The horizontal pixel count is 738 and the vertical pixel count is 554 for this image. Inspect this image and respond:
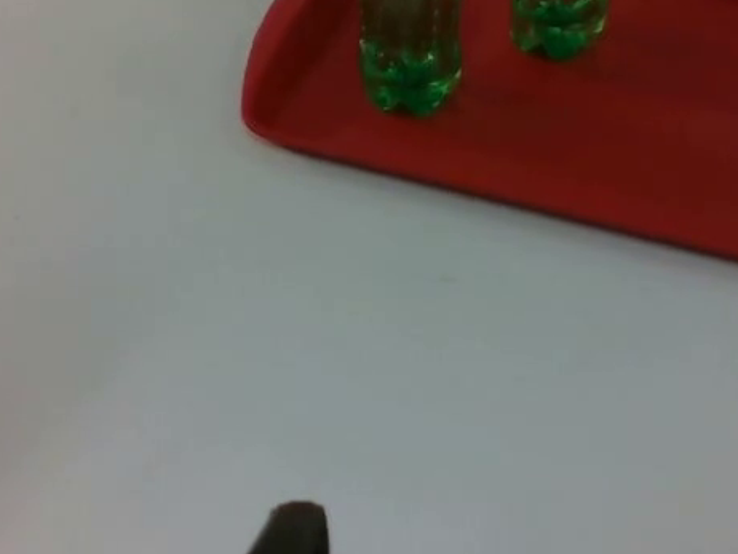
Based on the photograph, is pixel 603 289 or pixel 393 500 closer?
pixel 393 500

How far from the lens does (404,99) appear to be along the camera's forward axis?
0.60 m

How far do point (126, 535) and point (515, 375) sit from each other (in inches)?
7.71

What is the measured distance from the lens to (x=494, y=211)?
55.2 centimetres

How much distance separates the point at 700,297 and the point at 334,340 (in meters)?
0.19

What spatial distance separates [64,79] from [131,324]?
227 mm

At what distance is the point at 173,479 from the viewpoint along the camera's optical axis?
0.45 metres

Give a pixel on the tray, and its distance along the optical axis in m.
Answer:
[692,130], 0.584 m

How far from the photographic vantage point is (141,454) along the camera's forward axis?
45.8 cm

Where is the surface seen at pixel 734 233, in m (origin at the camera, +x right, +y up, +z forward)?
(0.196, 0.023, 0.527)

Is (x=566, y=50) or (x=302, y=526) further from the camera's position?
(x=566, y=50)

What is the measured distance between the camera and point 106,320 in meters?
0.51

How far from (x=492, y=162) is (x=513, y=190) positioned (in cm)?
3.2

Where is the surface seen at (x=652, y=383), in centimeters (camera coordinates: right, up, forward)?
(13.6, -5.2, 46.8)

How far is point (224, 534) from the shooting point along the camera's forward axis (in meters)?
0.43

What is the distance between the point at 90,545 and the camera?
428 mm

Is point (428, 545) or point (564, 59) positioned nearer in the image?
point (428, 545)

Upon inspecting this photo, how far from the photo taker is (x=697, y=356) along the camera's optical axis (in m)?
0.48
